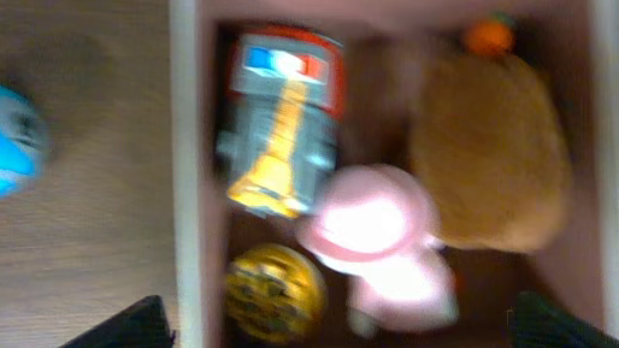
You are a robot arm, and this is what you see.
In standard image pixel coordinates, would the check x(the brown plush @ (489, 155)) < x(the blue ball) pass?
No.
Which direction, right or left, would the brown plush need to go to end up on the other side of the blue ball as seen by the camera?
Left.
